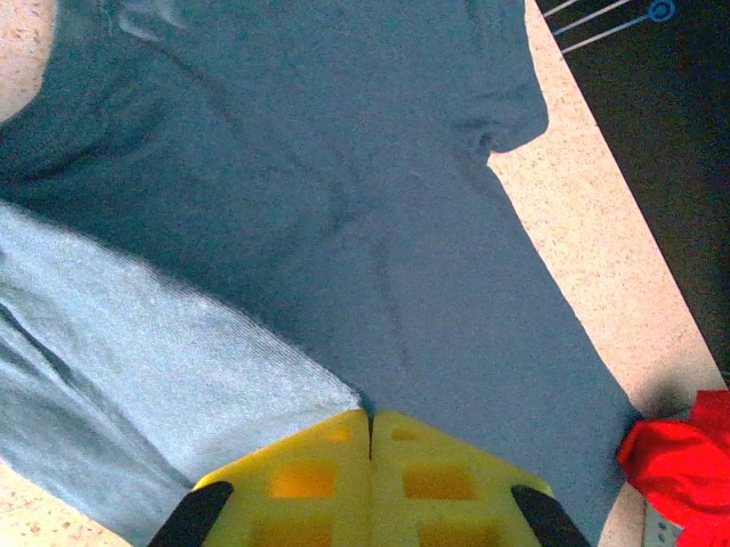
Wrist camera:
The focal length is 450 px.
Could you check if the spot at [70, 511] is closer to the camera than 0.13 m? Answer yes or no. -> No.
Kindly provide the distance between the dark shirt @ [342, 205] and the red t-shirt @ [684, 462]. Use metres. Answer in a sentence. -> The direct distance between the dark shirt @ [342, 205] and the red t-shirt @ [684, 462] works out to 0.438 m.
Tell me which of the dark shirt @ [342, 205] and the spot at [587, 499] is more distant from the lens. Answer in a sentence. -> Depth comparison of the dark shirt @ [342, 205] and the spot at [587, 499]: the farther is the spot at [587, 499].
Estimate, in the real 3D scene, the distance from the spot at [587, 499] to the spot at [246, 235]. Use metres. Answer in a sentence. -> The distance of the spot at [587, 499] from the spot at [246, 235] is about 0.463 m.
